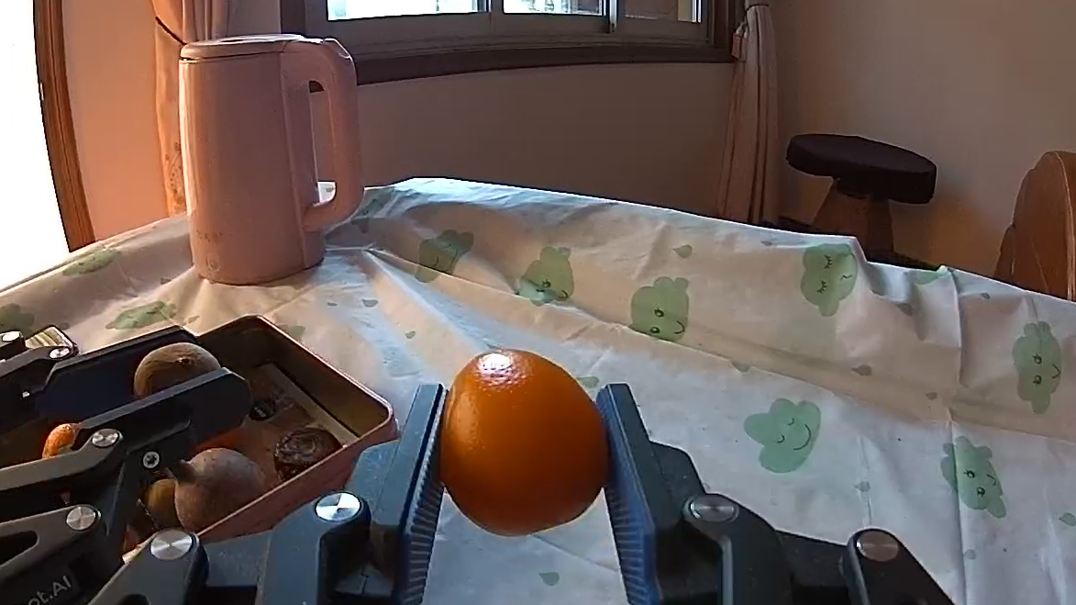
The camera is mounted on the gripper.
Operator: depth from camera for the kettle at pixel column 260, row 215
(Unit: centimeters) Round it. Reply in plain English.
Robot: From the viewpoint of this photo, the kettle at pixel column 260, row 215 is 46 centimeters away.
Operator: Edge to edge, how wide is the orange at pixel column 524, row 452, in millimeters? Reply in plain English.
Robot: To fit around the orange at pixel column 524, row 452, the fingers should spread 31 millimeters.
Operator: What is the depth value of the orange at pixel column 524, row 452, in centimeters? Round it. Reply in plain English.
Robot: The orange at pixel column 524, row 452 is at a depth of 9 centimeters.
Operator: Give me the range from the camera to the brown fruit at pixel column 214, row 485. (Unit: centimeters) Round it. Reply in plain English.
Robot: From where the picture was taken, the brown fruit at pixel column 214, row 485 is about 20 centimeters away.
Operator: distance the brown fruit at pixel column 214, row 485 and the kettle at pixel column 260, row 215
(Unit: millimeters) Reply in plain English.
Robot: Taking depth into account, the brown fruit at pixel column 214, row 485 and the kettle at pixel column 260, row 215 are 309 millimeters apart.
